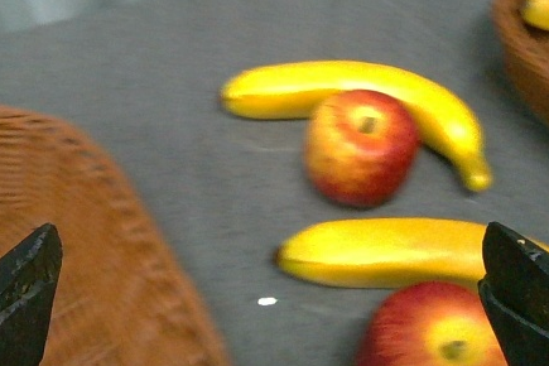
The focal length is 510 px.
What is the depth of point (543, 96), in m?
0.341
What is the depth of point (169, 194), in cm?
33.9
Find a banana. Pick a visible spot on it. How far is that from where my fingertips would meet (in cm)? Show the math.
Where the fingertips would meet: pixel (260, 232), depth ~ 10.2 cm
Banana: pixel (381, 251), depth ~ 26.6 cm
Forward = object depth - fingertip depth = 26.6 - 10.2 = 16.4 cm
Right of the fingertips ~ 7.8 cm
Down from the fingertips ~ 4.5 cm
Straight-line distance = sqrt(forward**2 + right**2 + down**2) = sqrt(16.4**2 + 7.8**2 + 4.5**2) = 18.7 cm
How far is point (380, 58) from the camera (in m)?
0.443
